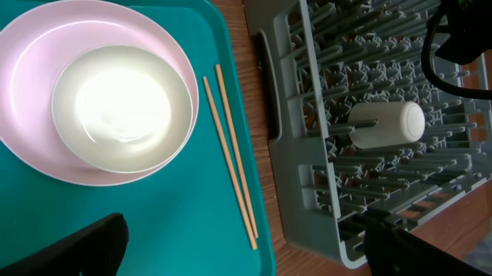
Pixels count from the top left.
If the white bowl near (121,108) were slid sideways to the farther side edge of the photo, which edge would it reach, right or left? Right
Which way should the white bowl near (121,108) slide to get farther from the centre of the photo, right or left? Left
